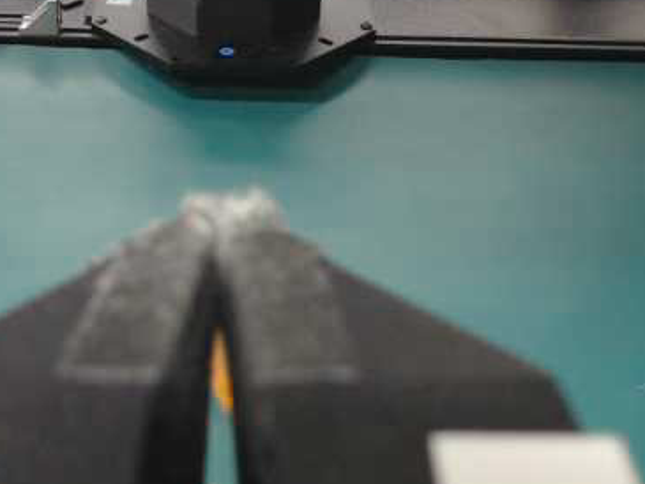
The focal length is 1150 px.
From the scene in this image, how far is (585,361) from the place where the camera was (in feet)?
1.862

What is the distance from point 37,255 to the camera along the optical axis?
59.9cm

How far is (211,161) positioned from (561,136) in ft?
0.743

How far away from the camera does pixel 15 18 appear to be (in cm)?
82.8

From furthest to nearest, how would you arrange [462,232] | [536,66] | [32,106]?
[536,66] → [32,106] → [462,232]

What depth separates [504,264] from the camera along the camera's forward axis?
628 millimetres

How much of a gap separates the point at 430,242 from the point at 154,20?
0.276 m

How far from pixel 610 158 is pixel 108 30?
343 mm

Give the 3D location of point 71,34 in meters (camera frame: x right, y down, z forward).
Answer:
(-0.178, -0.148, 0.801)

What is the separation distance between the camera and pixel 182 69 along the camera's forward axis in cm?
74.1

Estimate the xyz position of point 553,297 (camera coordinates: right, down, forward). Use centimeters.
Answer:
(11.9, 2.8, 60.6)

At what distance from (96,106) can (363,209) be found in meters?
0.196

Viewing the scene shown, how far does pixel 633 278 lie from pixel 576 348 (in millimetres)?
74

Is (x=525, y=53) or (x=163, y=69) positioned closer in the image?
(x=163, y=69)

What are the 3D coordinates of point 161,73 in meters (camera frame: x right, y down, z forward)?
(-0.109, -0.115, 0.771)

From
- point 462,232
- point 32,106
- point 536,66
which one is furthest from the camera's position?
point 536,66

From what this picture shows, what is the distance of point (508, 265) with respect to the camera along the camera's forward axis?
2.055 feet

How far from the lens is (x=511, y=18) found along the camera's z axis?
887 mm

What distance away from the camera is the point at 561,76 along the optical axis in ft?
2.681

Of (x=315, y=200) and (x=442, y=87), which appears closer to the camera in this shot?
(x=315, y=200)

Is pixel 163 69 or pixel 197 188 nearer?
pixel 197 188

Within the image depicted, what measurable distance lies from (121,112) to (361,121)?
6.10 inches

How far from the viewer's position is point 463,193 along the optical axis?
0.681 meters
